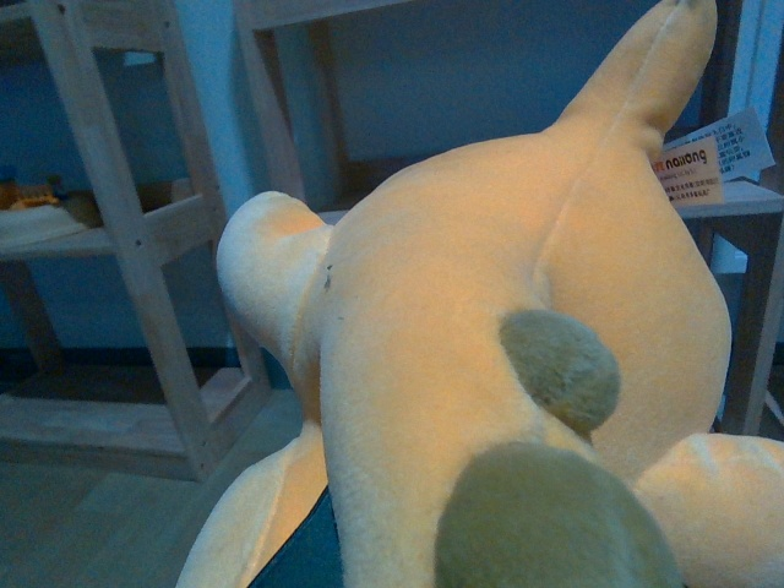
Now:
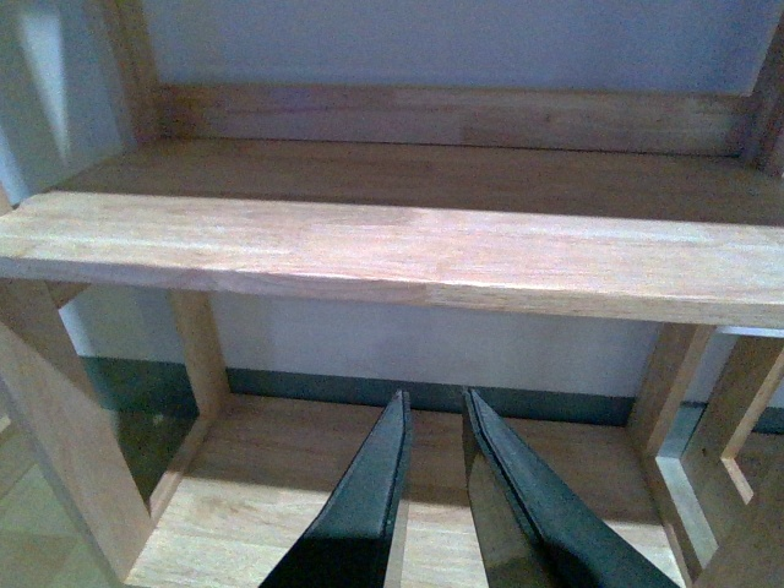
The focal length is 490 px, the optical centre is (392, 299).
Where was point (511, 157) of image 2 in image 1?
hidden
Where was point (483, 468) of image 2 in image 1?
on the gripper
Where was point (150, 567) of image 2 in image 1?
out of view
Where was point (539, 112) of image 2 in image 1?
hidden
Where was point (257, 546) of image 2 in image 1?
out of view
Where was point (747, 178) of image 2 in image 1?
out of view
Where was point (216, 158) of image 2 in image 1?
hidden
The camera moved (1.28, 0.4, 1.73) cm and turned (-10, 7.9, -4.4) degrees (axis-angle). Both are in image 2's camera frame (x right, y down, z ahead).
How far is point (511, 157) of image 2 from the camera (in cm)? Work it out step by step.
In image 1: hidden, so can't triangulate
Estimated depth ~ 49.3 cm
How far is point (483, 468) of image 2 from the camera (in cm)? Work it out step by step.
In image 1: it moves with the camera, so can't triangulate
Estimated depth ~ 8.1 cm
